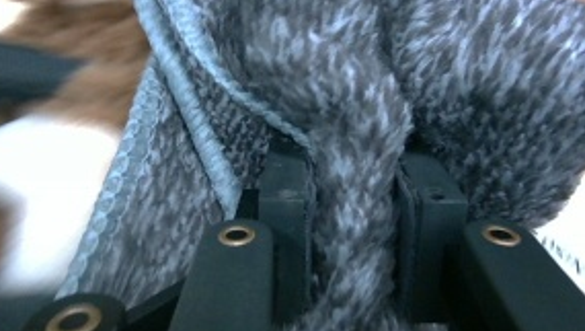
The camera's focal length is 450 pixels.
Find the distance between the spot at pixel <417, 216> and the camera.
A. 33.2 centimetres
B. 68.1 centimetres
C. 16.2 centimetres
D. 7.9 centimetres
D.
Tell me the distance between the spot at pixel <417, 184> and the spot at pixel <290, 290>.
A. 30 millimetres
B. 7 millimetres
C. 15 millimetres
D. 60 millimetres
A.
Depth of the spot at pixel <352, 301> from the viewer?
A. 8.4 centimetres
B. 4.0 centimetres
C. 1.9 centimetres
A.
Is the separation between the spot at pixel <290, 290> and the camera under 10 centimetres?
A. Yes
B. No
A.
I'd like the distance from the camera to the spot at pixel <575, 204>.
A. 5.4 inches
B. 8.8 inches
B.
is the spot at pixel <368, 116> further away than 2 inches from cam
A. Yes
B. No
A.
